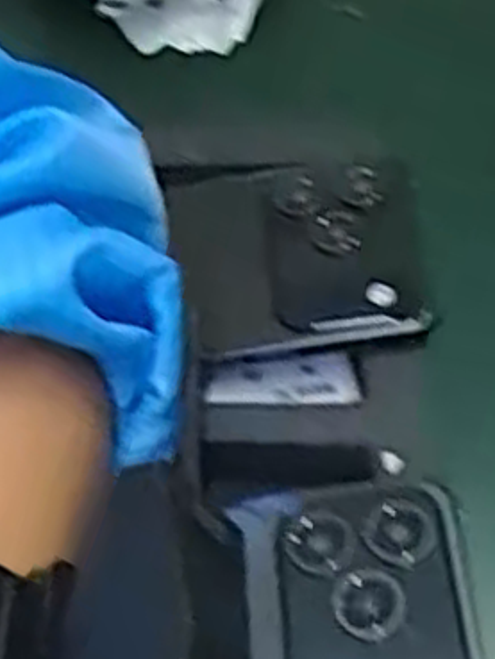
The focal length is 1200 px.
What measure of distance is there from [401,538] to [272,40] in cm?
42.5

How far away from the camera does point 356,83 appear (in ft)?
2.137

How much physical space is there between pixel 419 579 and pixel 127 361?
91 millimetres

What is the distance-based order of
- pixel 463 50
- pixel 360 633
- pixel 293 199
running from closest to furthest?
pixel 360 633
pixel 293 199
pixel 463 50

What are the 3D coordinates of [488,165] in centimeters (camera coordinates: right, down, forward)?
(12.9, -8.8, 63.8)

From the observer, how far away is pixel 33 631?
0.236 m

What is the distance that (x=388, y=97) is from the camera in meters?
0.647

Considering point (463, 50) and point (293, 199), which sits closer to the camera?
point (293, 199)

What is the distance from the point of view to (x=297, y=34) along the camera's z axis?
2.162 ft

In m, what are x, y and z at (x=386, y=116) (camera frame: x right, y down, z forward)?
(0.076, -0.117, 0.653)

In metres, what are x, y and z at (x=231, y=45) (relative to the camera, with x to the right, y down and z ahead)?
(-0.007, -0.119, 0.494)

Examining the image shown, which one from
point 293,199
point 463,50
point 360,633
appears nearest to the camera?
point 360,633

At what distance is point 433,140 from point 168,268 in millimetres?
371

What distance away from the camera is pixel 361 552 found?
1.016 feet

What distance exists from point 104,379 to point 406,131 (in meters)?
0.382

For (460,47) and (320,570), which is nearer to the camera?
(320,570)

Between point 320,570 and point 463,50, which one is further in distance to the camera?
point 463,50

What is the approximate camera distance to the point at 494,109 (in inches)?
24.17

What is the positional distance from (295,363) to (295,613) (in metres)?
0.092

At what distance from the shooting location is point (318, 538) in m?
0.313

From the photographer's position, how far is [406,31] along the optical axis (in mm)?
612

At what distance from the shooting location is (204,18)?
1.625 ft
